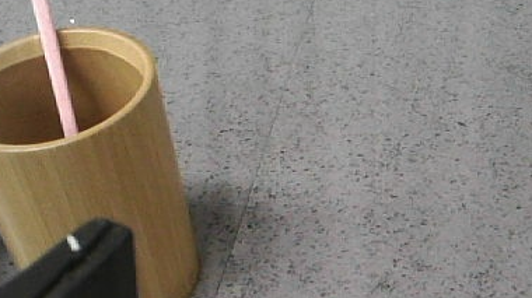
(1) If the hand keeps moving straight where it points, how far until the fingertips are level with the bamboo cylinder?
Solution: 5.2 inches.
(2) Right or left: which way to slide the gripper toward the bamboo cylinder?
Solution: Left.
